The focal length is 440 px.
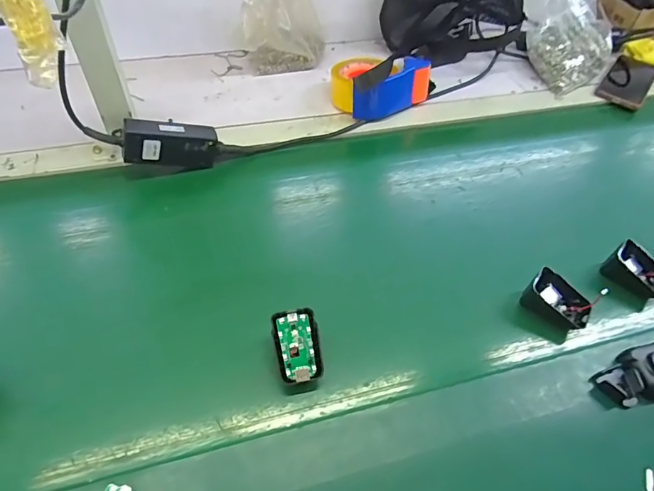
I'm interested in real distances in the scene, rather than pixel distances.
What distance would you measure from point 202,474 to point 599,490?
0.343m

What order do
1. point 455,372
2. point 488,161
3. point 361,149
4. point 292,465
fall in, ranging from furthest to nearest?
1. point 455,372
2. point 361,149
3. point 488,161
4. point 292,465

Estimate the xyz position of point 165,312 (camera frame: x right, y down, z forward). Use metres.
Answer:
(-0.245, 0.102, 0.674)

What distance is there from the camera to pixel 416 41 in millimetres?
838

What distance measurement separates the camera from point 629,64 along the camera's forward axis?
89.8 centimetres

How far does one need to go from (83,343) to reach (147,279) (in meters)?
0.119

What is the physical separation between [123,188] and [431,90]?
507mm

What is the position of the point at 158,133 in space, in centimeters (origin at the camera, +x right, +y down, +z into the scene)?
(-21.2, -14.1, 55.6)

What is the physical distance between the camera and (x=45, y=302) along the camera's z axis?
57.4cm

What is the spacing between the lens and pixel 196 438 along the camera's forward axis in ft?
1.309

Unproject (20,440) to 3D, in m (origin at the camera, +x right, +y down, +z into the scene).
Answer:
(-0.372, 0.236, 0.537)

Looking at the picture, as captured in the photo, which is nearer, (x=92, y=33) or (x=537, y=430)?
(x=537, y=430)

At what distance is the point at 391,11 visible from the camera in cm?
80.4

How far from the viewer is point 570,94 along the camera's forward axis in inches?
31.87

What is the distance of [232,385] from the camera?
73.1cm

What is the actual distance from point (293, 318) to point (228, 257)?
0.332m

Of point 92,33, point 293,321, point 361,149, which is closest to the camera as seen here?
point 293,321

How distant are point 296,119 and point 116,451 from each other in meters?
0.511

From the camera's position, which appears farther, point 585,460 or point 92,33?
point 92,33

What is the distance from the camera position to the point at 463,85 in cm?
79.6

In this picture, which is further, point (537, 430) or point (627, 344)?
point (627, 344)

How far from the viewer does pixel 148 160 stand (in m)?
0.575

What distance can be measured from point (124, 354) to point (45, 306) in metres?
0.124
